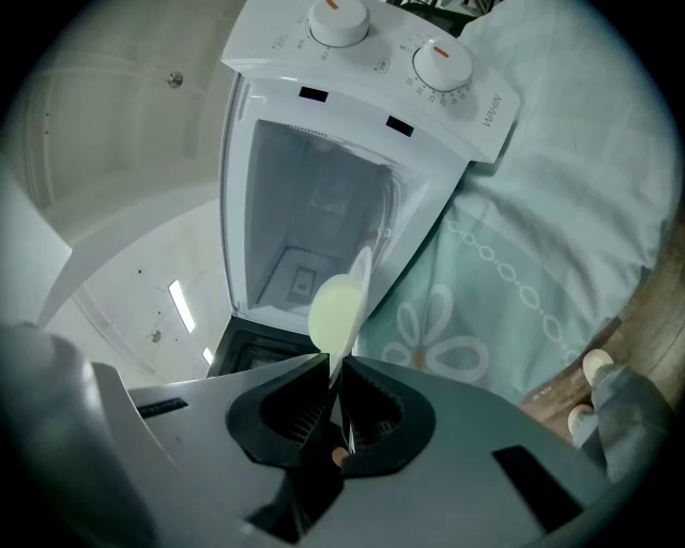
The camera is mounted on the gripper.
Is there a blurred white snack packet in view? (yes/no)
No.
I want to know how far the open white microwave located at (321, 194) is from the camera. Answer in a sentence. (Use "skip" if it's out of view.)
In camera coordinates, the open white microwave located at (321, 194) has a depth of 0.388 m.
The surface at (286, 345) is less than 0.6 m from camera, true? (yes/no)
Yes.
Please report the distance between the lens and the surface at (278, 262). Answer in a sentence.
Relative to the camera, the surface at (278, 262) sits at a depth of 0.394 m.
